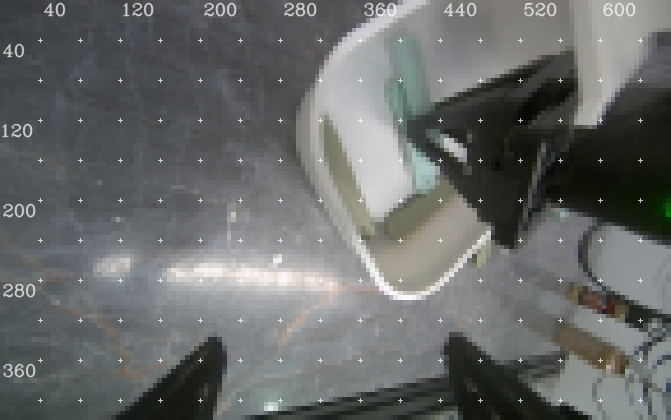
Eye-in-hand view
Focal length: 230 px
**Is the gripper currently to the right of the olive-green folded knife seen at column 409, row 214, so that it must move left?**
Nope.

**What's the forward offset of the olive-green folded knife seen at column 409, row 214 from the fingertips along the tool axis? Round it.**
Approx. 14 cm.

